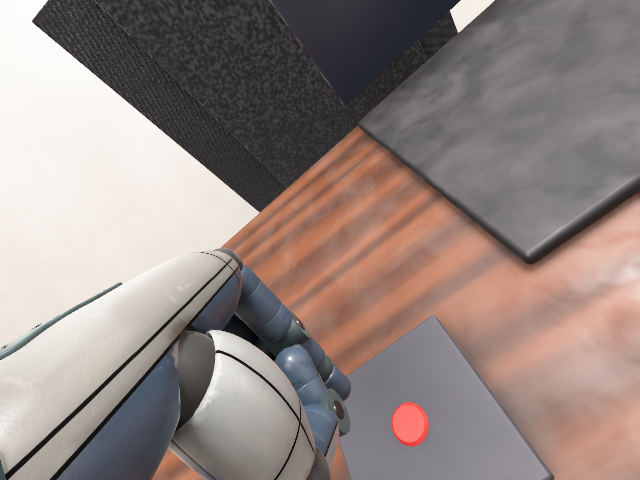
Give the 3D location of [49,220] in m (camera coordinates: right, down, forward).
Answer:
(-1.100, -0.079, 1.335)

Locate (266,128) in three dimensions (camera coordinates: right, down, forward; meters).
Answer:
(-0.115, -0.239, 0.703)

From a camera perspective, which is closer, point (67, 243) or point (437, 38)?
point (437, 38)

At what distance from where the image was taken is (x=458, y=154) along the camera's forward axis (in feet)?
1.08

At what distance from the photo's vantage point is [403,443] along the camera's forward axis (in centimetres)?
21.1

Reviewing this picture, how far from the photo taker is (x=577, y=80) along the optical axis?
292 mm

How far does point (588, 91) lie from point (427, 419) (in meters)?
0.30

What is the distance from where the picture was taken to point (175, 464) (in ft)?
1.16

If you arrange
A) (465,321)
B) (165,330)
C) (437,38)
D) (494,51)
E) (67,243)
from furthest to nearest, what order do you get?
(67,243) → (437,38) → (494,51) → (465,321) → (165,330)

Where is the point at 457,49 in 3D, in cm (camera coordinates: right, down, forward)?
(18.4, -25.5, 43.8)

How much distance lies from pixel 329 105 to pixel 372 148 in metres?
0.31

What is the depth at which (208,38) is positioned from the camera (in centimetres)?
58.6

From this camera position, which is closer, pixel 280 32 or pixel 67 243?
pixel 280 32

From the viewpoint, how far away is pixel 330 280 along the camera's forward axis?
364mm

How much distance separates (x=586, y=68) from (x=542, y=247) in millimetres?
187

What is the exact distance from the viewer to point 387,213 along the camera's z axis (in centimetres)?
36.8

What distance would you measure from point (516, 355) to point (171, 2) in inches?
27.02

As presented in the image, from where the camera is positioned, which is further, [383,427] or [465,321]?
[465,321]

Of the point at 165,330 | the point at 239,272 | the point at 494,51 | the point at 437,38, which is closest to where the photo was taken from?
the point at 165,330

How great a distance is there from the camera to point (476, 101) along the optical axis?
0.36 m

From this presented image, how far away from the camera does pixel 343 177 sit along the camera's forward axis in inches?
18.25

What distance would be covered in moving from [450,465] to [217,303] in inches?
7.11

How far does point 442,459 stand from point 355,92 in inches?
17.01
